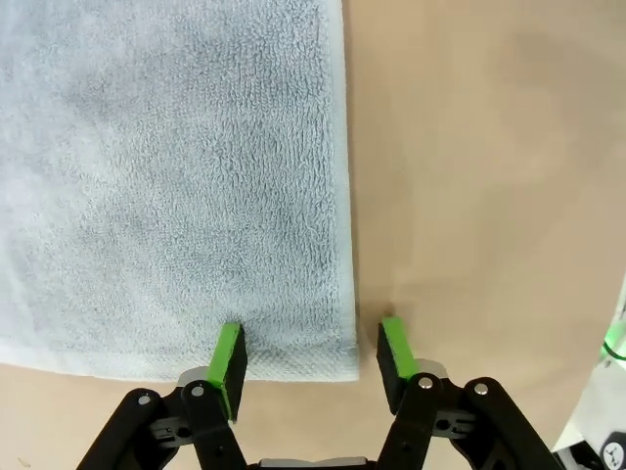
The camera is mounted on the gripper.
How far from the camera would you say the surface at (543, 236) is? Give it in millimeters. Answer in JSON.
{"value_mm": 136}

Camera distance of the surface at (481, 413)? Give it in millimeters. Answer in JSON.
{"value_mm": 89}

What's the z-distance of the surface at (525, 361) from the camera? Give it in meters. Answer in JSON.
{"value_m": 0.160}

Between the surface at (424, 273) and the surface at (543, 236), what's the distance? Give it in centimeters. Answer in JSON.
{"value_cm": 6.0}

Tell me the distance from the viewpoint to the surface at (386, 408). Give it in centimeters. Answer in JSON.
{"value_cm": 17.0}

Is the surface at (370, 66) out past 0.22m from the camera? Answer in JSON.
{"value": false}

